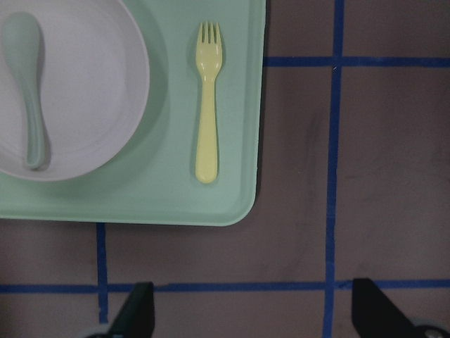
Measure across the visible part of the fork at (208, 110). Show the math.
Physical size ≈ 16.0 cm
Edges: (208, 182), (209, 22)
Size in the image = √((209 − 208)² + (182 − 22)²) = 160 px
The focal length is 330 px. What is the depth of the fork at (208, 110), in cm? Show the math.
Depth = focal length × physical size ÷ size in the image = 330 × 16.0 ÷ 160 = 33.0 cm
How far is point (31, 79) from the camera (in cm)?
32.1
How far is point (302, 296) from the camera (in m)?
0.35
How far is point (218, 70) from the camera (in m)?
0.32
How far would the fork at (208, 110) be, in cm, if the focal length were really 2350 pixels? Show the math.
Depth = focal length × physical size ÷ size in the image = 2350 × 16.0 ÷ 160 = 235.0 cm
